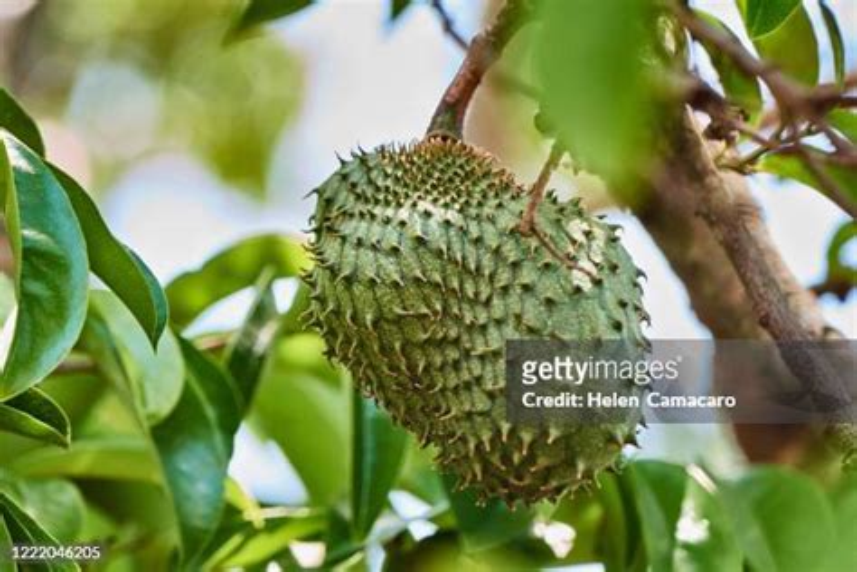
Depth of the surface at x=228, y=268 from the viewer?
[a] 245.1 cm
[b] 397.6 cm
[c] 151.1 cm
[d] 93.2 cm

[c] 151.1 cm

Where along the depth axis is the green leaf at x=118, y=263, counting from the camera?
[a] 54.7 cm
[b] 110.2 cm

[b] 110.2 cm

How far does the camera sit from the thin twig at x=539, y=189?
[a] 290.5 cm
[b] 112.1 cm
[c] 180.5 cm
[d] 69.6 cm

[b] 112.1 cm

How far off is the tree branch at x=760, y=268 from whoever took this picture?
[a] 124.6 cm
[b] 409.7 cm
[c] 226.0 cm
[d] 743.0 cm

[a] 124.6 cm

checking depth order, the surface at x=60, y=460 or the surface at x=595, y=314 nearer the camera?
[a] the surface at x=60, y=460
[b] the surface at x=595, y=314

[b] the surface at x=595, y=314

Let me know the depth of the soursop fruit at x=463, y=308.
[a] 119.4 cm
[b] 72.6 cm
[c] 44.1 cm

[a] 119.4 cm

